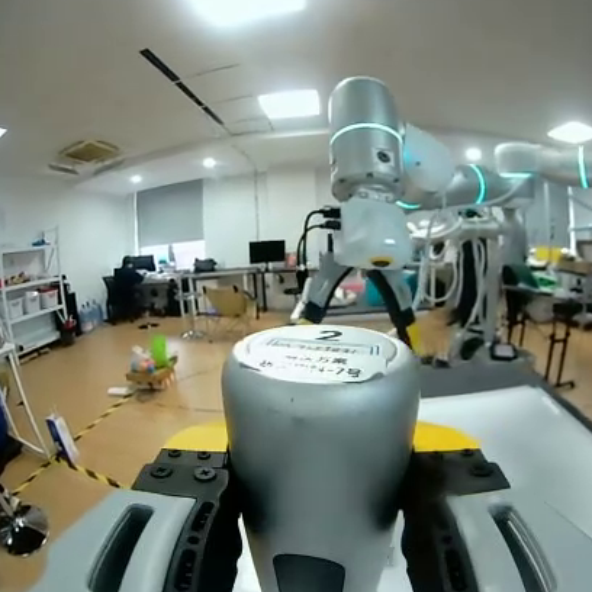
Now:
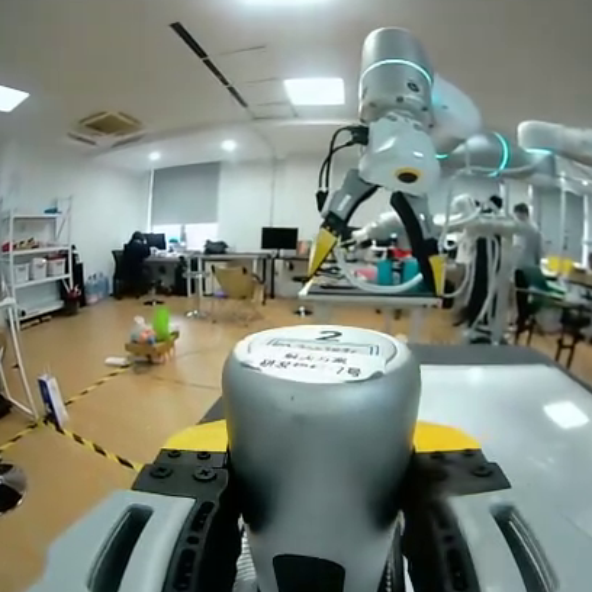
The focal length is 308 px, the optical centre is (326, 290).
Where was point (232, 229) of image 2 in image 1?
[220, 245]
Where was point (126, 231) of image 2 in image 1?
[115, 256]
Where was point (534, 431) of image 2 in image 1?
[511, 463]
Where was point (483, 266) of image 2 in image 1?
[471, 269]
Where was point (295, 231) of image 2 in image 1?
[282, 243]
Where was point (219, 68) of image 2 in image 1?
[192, 90]
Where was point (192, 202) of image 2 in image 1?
[177, 221]
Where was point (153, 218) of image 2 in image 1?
[140, 240]
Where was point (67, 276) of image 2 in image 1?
[61, 307]
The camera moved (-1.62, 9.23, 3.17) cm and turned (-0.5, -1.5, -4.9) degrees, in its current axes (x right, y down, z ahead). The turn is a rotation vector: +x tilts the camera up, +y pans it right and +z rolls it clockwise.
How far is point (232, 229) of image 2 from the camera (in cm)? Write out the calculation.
Match in image 1: (220, 245)
Lens distortion: small
Without the rotation = (220, 245) rotated by (0.5, 1.5, 4.9) degrees = (233, 234)
Shift in y = 234 - 229 = 5 px, too small to triangulate
Depth: about 514.5 cm
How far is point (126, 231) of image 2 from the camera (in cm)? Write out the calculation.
Match in image 1: (115, 256)
Lens distortion: too large to triangulate
Depth: about 468.9 cm
